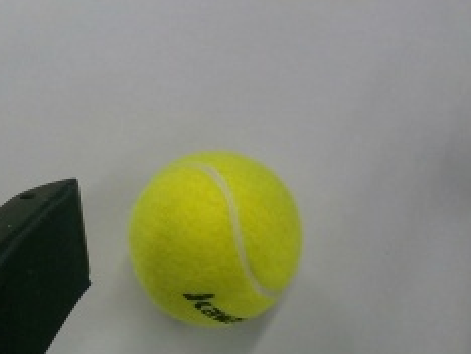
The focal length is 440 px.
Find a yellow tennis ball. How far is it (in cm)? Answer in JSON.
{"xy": [216, 240], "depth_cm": 14.1}
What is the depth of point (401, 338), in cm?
21.0
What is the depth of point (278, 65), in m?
0.268
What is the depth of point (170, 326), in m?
0.185
